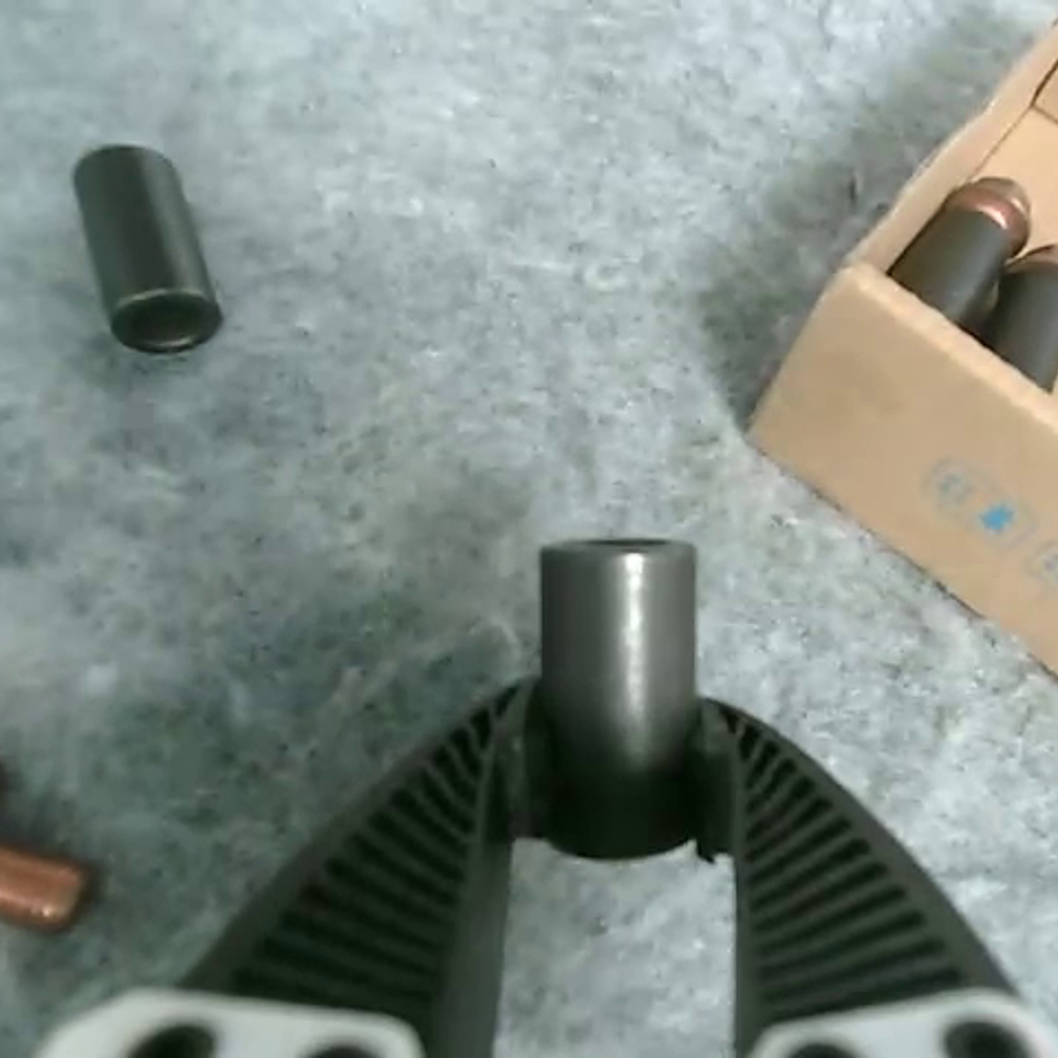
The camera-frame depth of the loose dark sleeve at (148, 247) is 17.0 cm.
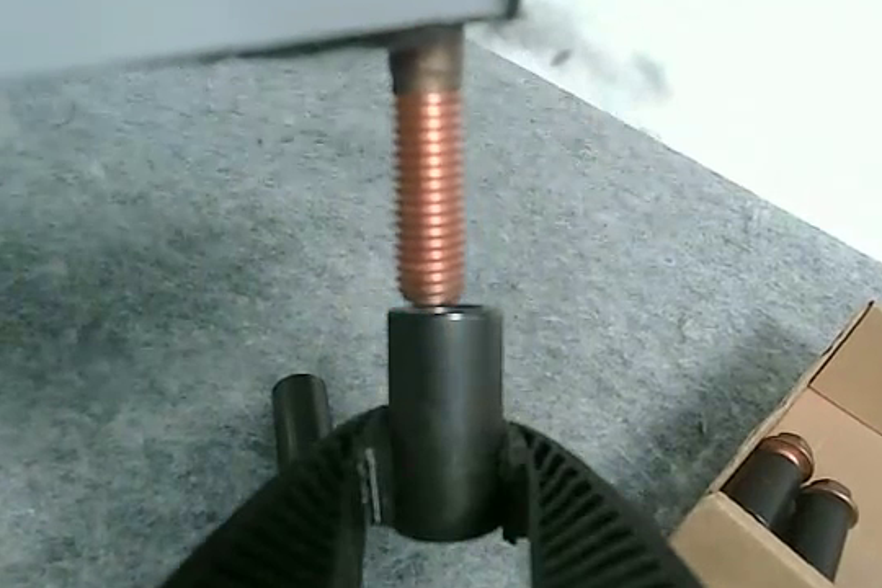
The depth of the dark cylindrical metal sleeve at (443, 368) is 10.5 cm.
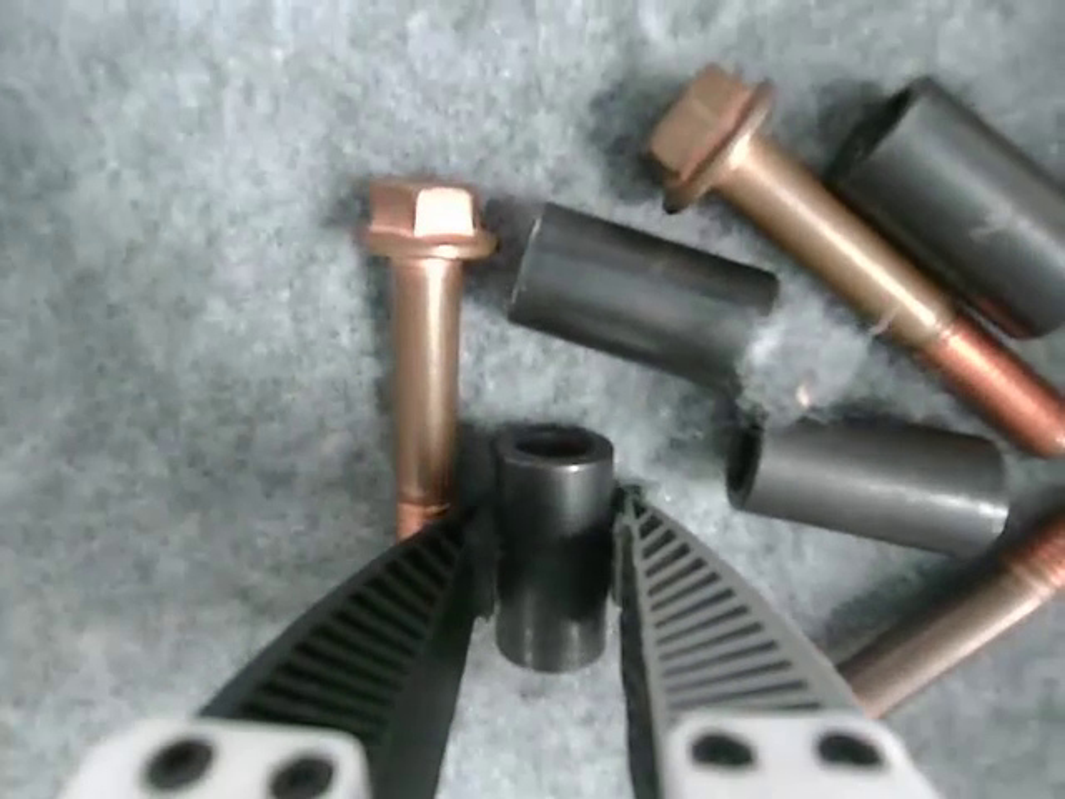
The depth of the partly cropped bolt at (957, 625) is 11.4 cm.
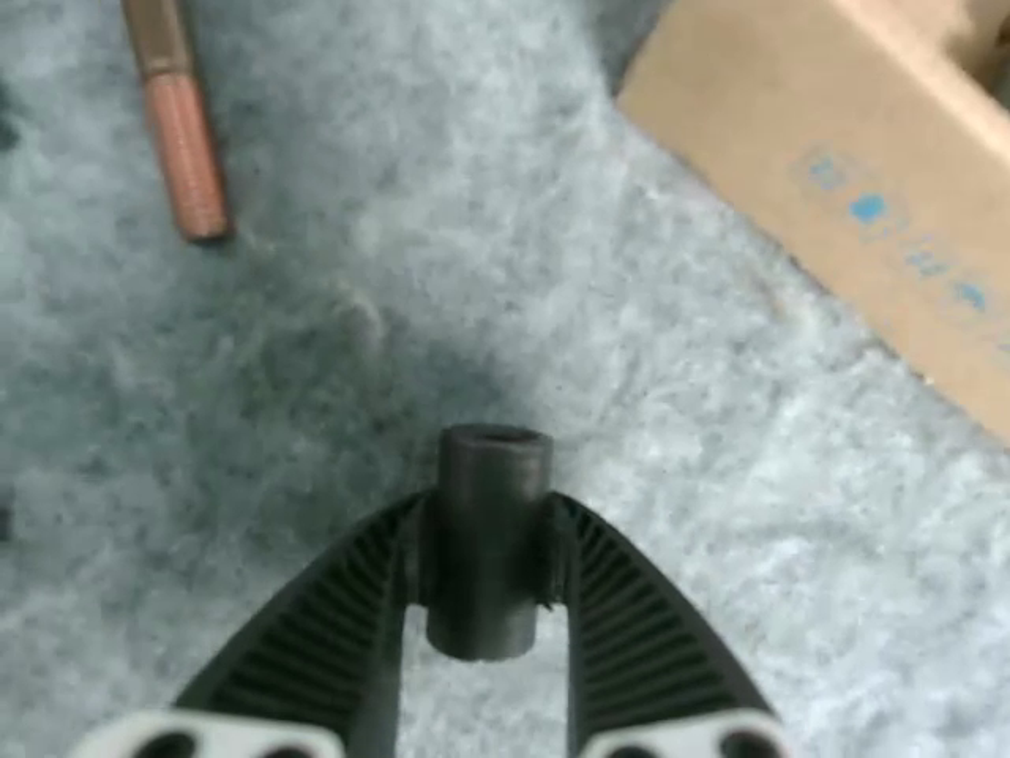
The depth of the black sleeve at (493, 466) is 10.6 cm.
